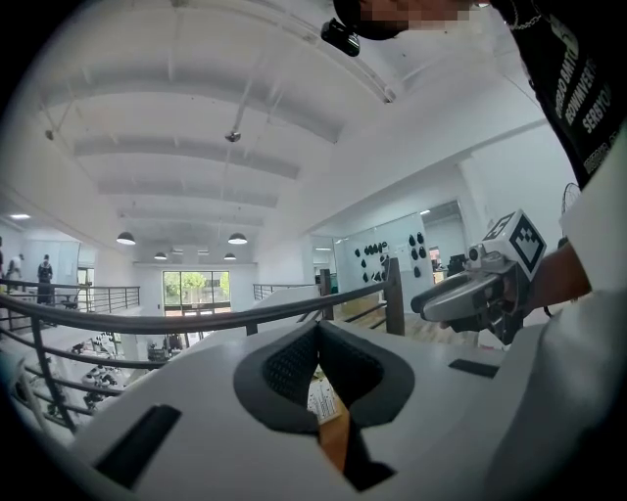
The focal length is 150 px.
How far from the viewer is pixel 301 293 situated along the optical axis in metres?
2.588

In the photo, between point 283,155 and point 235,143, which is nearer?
point 235,143

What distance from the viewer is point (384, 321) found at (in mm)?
1464

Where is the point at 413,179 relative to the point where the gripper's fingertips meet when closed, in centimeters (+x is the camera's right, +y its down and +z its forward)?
(127.2, -95.8, 150.5)

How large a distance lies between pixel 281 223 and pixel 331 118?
3.080m

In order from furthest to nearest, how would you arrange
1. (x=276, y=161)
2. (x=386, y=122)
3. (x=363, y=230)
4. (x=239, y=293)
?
(x=239, y=293) > (x=363, y=230) > (x=276, y=161) > (x=386, y=122)

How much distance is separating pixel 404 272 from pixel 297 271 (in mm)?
2736

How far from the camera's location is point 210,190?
3615mm

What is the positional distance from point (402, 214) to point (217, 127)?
14.137 feet

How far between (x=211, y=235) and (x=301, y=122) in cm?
566.0

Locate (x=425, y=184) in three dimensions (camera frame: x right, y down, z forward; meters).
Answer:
(1.682, -0.987, 1.849)

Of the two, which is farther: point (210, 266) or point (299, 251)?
point (210, 266)

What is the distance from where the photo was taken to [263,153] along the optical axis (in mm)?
2807

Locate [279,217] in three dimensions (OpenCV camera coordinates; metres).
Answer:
(-1.116, -0.991, 4.547)

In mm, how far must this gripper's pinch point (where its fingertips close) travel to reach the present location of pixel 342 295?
1068

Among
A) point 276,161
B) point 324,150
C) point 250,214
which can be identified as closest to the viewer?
point 324,150

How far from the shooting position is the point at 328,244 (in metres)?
4.939

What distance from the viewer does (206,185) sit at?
338.4 centimetres

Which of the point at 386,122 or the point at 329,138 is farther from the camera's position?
the point at 329,138

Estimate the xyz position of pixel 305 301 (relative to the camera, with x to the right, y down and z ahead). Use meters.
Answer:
(-0.064, 0.342, 0.925)

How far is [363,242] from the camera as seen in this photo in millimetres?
4327

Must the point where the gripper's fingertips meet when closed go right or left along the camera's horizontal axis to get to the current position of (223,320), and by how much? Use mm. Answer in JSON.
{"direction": "left", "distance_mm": 454}

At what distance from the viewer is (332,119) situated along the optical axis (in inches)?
83.60

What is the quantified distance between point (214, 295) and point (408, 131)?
800.6 cm

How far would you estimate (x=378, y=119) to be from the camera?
1.716 m

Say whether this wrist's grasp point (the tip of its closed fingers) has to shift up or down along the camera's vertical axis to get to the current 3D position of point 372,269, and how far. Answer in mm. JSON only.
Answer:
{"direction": "down", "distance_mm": 535}

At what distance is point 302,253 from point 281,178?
2.124m
